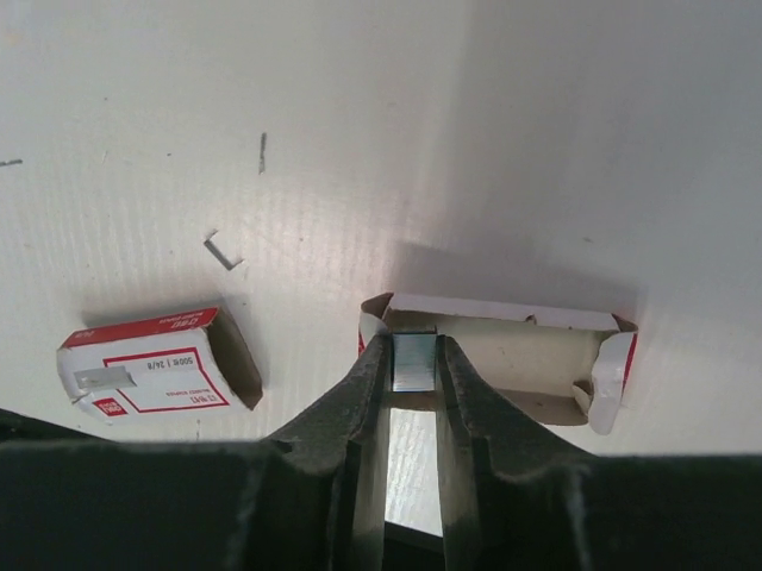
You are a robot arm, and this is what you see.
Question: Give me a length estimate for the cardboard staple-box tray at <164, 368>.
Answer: 0.071 m

